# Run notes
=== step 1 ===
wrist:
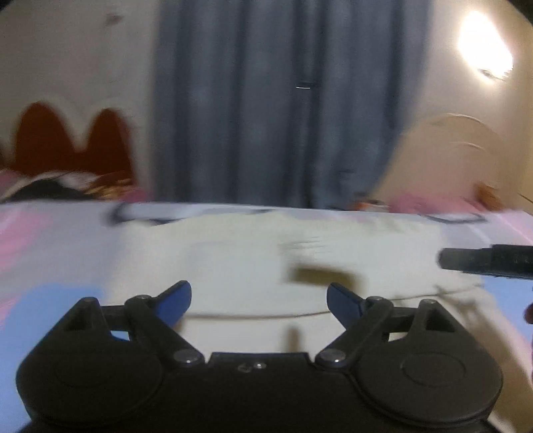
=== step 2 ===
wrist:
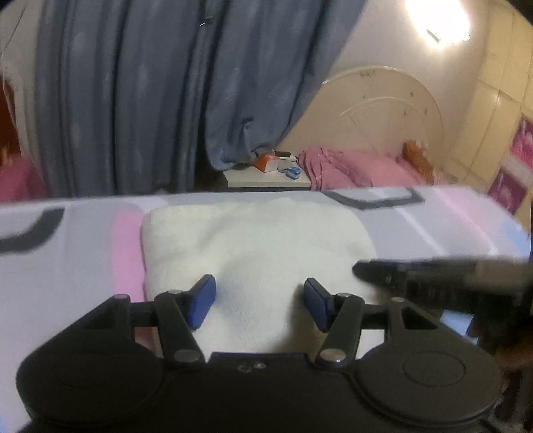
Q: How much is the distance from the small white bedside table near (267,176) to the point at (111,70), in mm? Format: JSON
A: {"value_mm": 828}
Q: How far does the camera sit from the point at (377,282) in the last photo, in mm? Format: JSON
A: {"value_mm": 181}
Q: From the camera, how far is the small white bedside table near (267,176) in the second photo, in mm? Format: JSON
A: {"value_mm": 1114}
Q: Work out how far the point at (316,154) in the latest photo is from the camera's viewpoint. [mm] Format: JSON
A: {"value_mm": 1297}
